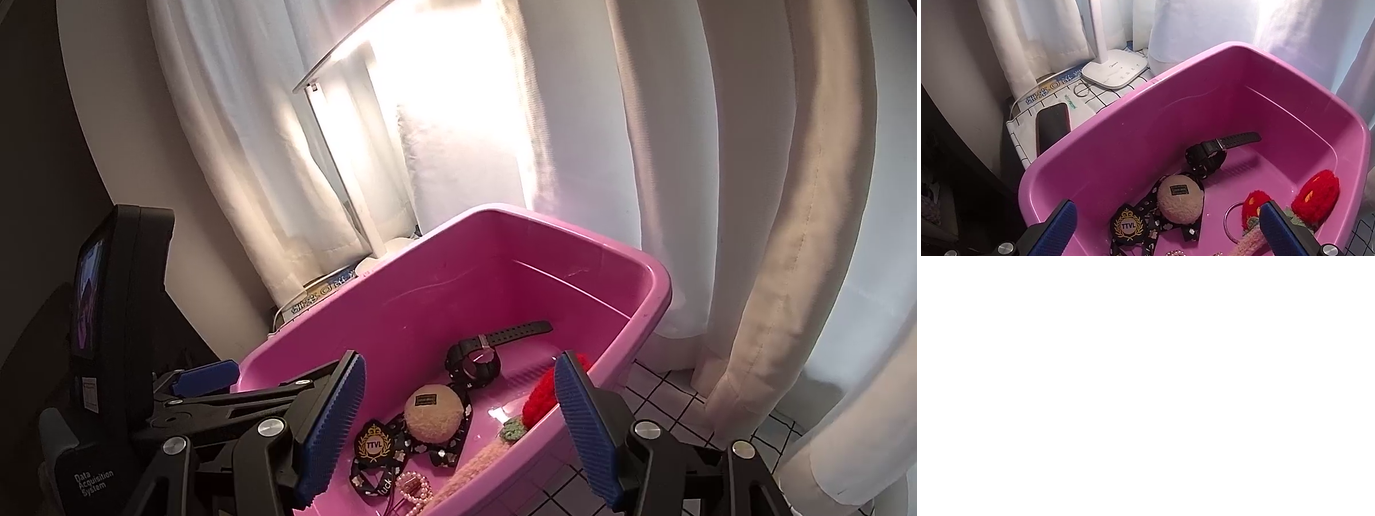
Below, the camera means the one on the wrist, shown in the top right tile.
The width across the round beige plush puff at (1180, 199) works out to 2.6 inches.
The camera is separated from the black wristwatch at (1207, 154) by 13.0 inches.
